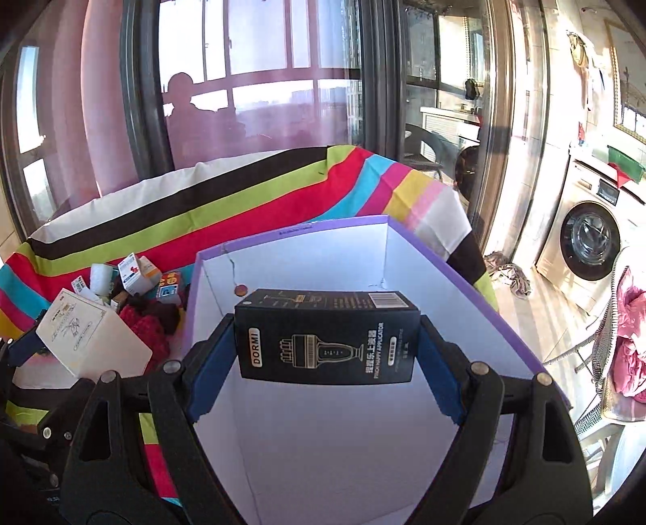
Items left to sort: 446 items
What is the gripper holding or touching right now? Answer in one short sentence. It is holding a small black box with a picture of a device on it.
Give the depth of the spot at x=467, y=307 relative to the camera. 20.2 centimeters.
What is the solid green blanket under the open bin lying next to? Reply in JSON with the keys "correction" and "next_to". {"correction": "the blanket is not solid green; it has stripes of many colours", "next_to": "a large window"}
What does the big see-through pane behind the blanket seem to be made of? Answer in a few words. Glass, in a dark frame
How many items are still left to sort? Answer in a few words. 446 items
